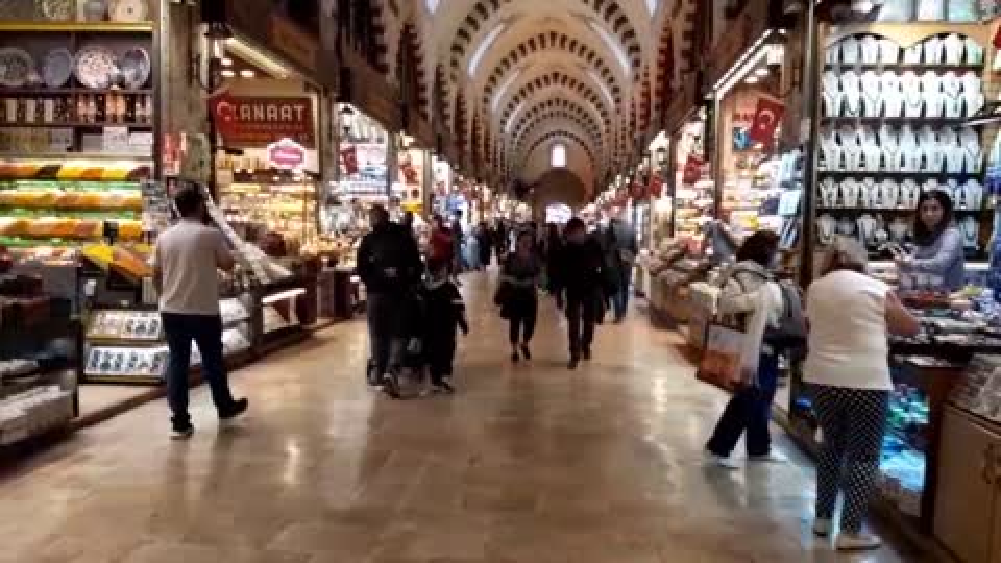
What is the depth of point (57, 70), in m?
8.55
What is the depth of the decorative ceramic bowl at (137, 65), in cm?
838.3
